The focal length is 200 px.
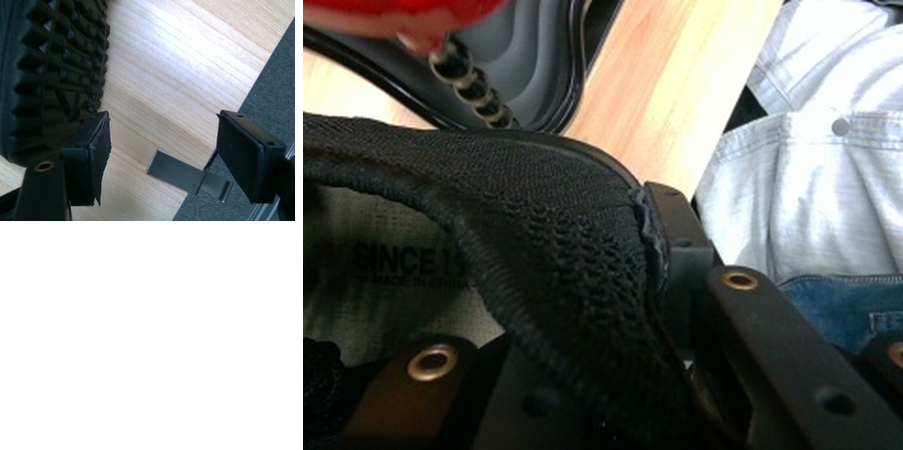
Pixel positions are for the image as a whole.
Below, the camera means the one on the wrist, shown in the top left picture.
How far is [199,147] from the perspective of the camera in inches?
6.55

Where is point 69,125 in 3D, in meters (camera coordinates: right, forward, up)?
(-0.046, 0.117, -0.009)

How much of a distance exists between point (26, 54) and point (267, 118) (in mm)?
918

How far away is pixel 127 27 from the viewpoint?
0.166m

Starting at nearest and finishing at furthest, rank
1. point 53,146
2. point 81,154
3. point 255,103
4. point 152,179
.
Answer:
point 81,154 < point 53,146 < point 152,179 < point 255,103

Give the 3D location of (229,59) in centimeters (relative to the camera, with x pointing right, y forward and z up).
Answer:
(7.1, 17.2, 4.4)

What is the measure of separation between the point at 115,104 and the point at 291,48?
95.7cm

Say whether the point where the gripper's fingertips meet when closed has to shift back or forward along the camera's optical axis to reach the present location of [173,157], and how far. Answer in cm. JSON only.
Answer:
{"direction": "forward", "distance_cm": 5.2}

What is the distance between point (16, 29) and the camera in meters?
0.074

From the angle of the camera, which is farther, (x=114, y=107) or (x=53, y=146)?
(x=114, y=107)

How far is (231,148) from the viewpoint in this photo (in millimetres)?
89

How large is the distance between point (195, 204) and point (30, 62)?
82.9 centimetres

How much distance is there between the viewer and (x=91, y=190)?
2.78 inches

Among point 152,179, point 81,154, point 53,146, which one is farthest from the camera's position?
point 152,179

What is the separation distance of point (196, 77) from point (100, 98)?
81mm

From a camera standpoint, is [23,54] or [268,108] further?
[268,108]

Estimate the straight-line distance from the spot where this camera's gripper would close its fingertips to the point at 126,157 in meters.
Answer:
0.063

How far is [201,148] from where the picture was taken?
0.166 meters

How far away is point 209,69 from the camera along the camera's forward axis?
17.0 centimetres

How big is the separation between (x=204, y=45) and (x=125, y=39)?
0.219 feet

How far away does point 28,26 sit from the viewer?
74 millimetres

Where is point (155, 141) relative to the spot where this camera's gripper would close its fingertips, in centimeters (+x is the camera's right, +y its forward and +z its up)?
(-0.3, 5.1, -1.9)

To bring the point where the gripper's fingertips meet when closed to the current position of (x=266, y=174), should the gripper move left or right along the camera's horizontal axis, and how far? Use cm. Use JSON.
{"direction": "right", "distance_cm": 3.3}

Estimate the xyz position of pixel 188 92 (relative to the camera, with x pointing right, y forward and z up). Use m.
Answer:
(0.034, 0.168, 0.015)

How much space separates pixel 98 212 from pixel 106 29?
0.139 metres

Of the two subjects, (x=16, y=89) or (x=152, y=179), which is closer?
(x=16, y=89)

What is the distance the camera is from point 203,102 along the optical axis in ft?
0.552
